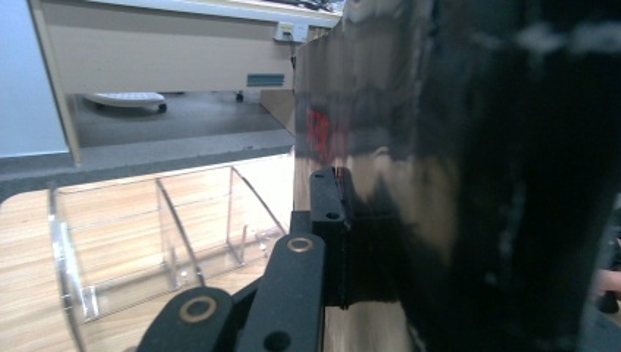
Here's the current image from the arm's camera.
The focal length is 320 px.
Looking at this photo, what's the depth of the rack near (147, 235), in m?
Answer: 0.407m.
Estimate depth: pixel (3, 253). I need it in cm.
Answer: 35.0cm.
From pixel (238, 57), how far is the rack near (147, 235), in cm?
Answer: 134.1cm.
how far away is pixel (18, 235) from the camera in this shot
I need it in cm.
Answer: 37.1cm.
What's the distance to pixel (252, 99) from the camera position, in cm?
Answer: 233.9cm.
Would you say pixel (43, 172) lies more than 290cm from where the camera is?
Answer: No.
